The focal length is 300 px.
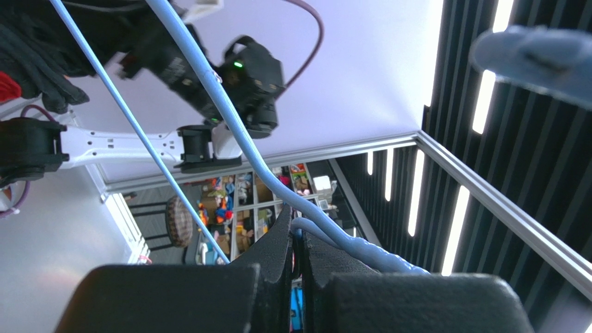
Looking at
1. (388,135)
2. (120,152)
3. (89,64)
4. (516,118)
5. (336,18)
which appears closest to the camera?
(89,64)

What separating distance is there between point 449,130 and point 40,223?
109.55 inches

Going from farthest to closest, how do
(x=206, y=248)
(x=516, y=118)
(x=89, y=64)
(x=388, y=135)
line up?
(x=206, y=248) > (x=516, y=118) > (x=388, y=135) > (x=89, y=64)

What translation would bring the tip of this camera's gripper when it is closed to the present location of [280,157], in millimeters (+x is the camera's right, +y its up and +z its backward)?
(-58, 55, -717)

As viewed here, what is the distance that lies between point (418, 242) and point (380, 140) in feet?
10.43

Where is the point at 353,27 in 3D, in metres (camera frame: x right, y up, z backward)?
(0.128, 0.344, -0.721)

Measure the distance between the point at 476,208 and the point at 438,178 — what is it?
558 mm

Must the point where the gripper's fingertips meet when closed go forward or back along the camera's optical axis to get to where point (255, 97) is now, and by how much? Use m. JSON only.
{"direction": "forward", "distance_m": 0.187}

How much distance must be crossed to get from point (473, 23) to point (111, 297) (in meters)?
2.66

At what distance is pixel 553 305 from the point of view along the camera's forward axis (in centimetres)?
192.9

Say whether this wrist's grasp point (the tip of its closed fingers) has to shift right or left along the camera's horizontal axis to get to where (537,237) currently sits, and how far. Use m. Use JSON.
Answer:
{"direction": "right", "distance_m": 0.416}

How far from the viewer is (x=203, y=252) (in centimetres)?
388.1

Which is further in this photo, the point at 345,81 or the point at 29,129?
the point at 345,81

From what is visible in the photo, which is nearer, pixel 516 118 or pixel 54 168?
pixel 54 168

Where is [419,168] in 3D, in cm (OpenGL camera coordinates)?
(130.1, 1.6, -326.3)

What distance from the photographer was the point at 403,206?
156.65 inches

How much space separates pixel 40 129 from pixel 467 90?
2.59m

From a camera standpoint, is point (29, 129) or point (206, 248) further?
point (206, 248)

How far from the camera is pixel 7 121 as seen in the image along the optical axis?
1.353ft

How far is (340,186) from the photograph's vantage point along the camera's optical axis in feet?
18.27

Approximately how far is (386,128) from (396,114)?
0.166 feet

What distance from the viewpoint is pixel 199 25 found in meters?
0.66

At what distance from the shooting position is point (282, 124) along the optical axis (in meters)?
0.82

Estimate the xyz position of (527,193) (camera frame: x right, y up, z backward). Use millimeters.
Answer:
(1478, -153, -1927)

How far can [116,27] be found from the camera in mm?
282

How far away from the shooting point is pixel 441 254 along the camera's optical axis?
3.16 m

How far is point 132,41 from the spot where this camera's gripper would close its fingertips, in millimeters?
259
